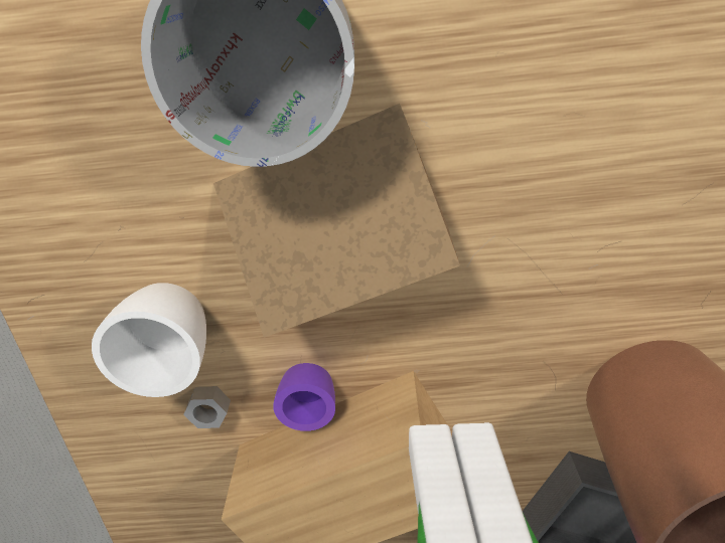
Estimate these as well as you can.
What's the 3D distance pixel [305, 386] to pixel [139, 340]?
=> 3.2 in
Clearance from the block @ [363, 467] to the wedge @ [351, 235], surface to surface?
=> 2.8 in
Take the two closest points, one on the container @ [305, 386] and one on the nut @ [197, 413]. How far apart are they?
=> 1.1 in
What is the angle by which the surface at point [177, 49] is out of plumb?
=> 1°
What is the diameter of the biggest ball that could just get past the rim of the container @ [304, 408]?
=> 0.8 in
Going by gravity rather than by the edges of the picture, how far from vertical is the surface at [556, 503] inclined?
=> 1°
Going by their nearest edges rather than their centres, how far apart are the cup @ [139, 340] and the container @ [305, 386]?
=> 1.6 in
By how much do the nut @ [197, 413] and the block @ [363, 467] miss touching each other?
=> 0.9 in
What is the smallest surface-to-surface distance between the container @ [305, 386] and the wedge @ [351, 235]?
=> 1.6 in
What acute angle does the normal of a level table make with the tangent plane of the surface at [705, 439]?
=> 2°
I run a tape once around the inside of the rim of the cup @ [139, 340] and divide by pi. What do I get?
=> 1.5 in
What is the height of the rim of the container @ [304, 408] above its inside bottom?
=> 0.6 in
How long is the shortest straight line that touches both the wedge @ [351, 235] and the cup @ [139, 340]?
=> 1.2 in
